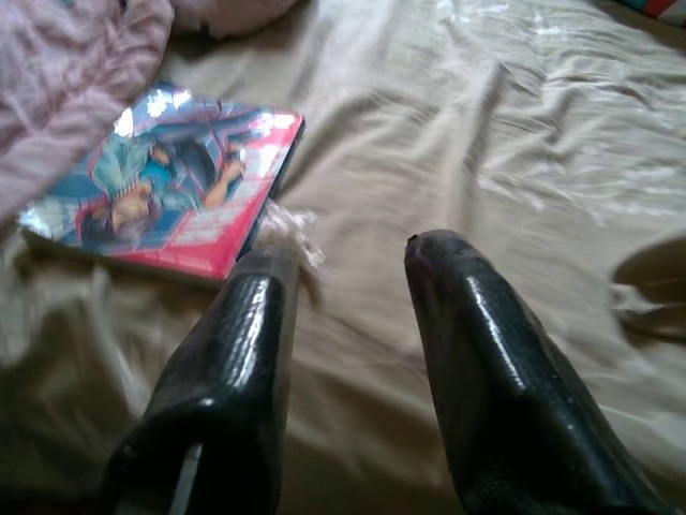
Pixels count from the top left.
How far apart are the spot located at <287, 229> and the book located at <172, 187> in real space, point to point? No need to be exact.
Answer: It's about 104 mm.
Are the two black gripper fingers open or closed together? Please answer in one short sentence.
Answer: The gripper fingers are open.
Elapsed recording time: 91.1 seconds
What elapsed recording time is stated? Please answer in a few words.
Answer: 91.1 seconds
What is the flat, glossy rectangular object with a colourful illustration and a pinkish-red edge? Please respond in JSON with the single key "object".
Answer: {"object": "book"}
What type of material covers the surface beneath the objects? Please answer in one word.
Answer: Fabric
Does the spot at pixel <430, 18> appear deeper in the image than the spot located at <287, 229>? Answer yes or no.
Answer: Yes
